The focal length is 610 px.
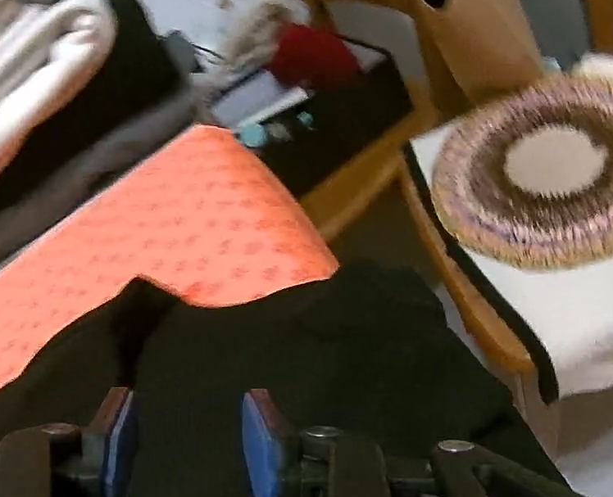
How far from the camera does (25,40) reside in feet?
1.41

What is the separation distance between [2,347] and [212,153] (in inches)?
8.80

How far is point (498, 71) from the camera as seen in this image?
838 millimetres

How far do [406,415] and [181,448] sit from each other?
10.9 cm

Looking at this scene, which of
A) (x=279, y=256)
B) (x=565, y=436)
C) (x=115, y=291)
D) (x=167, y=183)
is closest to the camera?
(x=279, y=256)

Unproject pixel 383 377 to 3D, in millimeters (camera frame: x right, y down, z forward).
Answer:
(35, 56, 261)

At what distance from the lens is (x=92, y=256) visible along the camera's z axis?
0.45 m

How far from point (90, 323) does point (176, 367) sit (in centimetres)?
6.6

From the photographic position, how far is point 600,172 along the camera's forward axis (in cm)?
70.8

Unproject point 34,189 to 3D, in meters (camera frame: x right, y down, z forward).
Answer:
(-0.237, -0.053, 0.496)

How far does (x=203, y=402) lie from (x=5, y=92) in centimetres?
32.6

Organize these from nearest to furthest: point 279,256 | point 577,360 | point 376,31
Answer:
point 279,256
point 577,360
point 376,31

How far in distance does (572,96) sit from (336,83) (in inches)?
14.04

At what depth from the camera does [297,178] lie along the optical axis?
909 mm

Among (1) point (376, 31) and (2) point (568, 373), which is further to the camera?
(1) point (376, 31)

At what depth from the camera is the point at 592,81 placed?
80.7 centimetres

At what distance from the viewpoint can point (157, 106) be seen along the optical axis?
19.74 inches

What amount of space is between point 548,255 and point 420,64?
1.516 feet

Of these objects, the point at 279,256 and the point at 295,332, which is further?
the point at 279,256

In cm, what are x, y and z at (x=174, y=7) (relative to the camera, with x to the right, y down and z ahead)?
(-25.2, -48.7, 113.9)

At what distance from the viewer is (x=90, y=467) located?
82 millimetres

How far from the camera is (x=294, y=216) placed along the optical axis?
0.41 meters

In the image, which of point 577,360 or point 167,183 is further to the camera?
point 577,360
